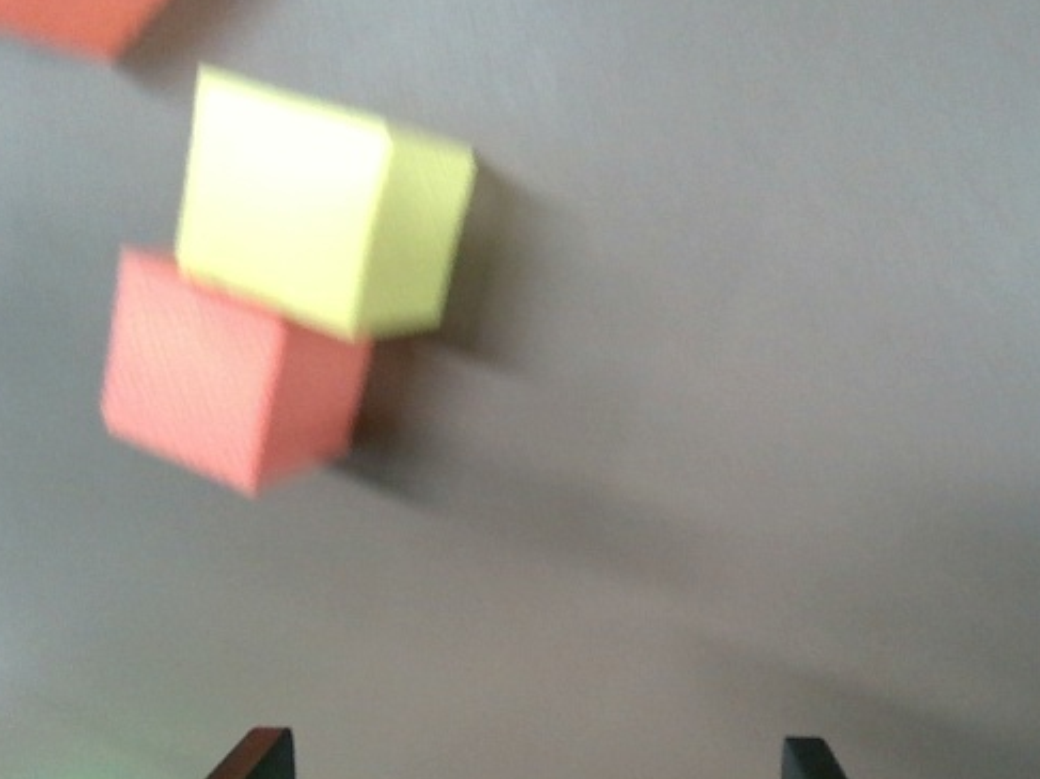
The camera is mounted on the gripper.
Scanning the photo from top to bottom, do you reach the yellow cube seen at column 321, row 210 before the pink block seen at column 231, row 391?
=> yes
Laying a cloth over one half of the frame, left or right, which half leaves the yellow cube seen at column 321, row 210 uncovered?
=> right
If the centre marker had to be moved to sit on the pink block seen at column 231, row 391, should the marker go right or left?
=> left
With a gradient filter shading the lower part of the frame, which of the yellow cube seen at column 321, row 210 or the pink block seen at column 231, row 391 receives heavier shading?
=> the pink block
